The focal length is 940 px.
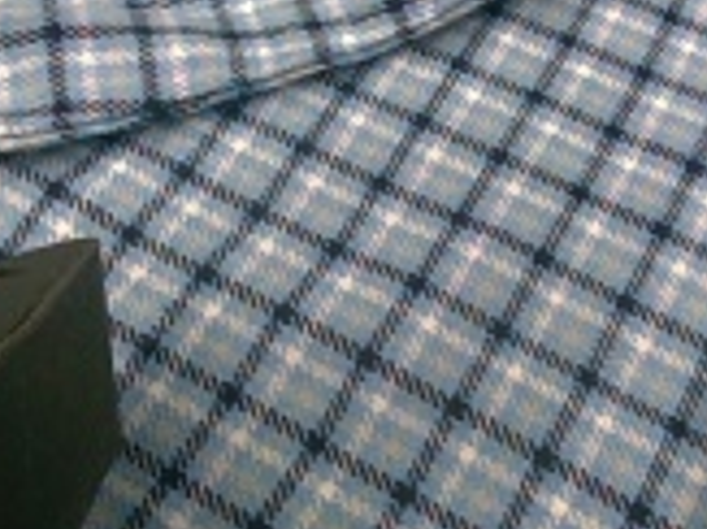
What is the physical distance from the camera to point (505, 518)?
9.7cm

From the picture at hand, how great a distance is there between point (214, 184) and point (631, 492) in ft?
0.200

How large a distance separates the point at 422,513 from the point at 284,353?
24 millimetres

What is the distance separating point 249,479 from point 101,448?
1.6 cm

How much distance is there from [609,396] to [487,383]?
13 mm

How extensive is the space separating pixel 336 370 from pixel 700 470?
0.134 feet

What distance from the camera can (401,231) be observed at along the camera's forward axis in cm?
11.4

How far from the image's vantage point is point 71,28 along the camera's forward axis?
0.121 metres

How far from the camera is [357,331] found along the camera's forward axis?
108 millimetres

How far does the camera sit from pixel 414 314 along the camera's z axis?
0.108m

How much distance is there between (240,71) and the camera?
0.398 feet

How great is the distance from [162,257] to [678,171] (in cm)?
6.4

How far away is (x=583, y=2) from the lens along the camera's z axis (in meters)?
0.130

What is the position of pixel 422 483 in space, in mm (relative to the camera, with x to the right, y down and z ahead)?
(7, 23, 99)

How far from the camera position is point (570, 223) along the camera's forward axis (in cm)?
11.4

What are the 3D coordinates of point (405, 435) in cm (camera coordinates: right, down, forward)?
(0.6, 1.9, 10.2)

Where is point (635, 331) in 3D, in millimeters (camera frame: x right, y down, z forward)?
(32, 8, 107)

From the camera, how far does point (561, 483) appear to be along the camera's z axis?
0.099 m
